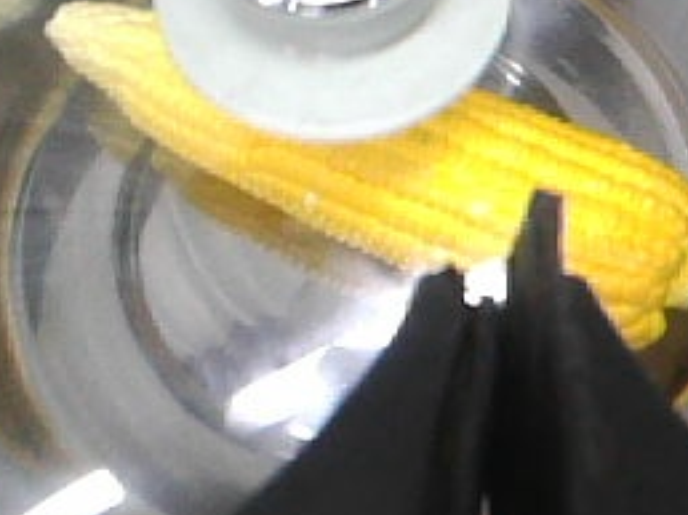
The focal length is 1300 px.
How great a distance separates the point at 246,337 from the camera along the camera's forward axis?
1.210 ft

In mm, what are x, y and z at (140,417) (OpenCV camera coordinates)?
(-49, 38, 340)

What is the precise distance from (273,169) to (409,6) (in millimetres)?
104

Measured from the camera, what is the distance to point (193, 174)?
385 millimetres

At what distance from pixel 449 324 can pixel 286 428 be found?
25.4 centimetres

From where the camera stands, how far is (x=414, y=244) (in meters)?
0.324

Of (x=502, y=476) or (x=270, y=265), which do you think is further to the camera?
(x=270, y=265)

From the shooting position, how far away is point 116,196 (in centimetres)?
37.4

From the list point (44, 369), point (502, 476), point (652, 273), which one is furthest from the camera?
point (44, 369)

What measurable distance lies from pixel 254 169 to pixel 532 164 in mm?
72

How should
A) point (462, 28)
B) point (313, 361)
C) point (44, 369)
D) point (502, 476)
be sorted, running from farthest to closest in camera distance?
point (313, 361) > point (44, 369) > point (462, 28) > point (502, 476)

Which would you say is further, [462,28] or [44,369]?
[44,369]

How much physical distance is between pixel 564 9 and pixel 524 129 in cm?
7.0

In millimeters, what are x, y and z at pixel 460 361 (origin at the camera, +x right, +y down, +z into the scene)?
(9, 8, 103)

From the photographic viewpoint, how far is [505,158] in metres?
0.315

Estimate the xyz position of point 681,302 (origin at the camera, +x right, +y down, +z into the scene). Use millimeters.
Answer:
(81, 12, 313)

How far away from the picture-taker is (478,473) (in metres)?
0.100

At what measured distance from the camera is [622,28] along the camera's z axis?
36.2 cm

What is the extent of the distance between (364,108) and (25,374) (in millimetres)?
116

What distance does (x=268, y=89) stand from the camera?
0.247 meters

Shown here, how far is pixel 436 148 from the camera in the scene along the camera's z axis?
31.8 centimetres

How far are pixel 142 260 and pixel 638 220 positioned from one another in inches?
5.56
